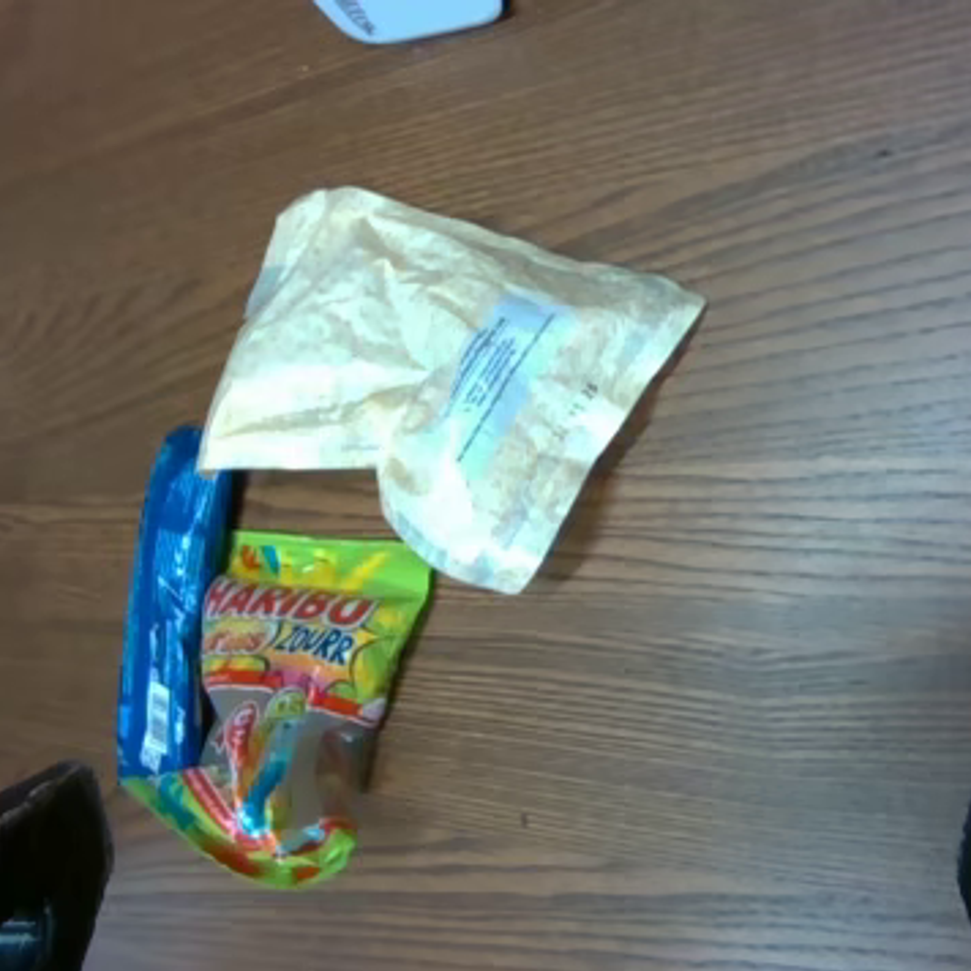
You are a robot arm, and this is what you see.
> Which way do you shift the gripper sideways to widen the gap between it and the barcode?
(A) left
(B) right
(B) right
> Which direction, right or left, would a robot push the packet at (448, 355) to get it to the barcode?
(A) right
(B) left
(B) left
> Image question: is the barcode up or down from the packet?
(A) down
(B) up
(A) down
